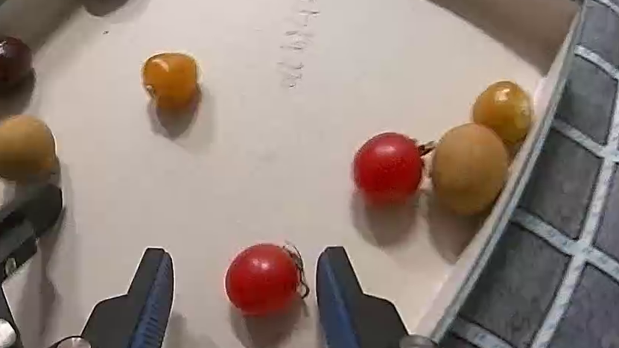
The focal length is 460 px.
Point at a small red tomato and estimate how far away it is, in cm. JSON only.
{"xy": [263, 278], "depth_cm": 11.8}
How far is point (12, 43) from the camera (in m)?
0.179
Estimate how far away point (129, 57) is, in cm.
18.6
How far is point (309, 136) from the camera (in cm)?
15.6
